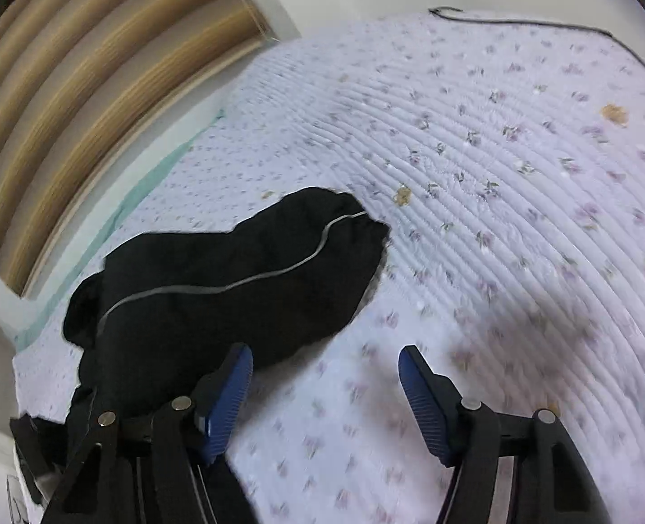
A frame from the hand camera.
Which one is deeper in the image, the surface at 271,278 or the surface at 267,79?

surface at 267,79

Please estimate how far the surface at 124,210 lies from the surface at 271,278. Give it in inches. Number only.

31.4

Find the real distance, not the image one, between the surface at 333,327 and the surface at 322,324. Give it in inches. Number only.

0.4

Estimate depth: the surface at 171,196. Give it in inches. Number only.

24.8

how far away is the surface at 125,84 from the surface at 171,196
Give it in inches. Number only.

16.5

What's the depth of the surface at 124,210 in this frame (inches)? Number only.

28.4

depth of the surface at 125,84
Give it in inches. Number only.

21.3

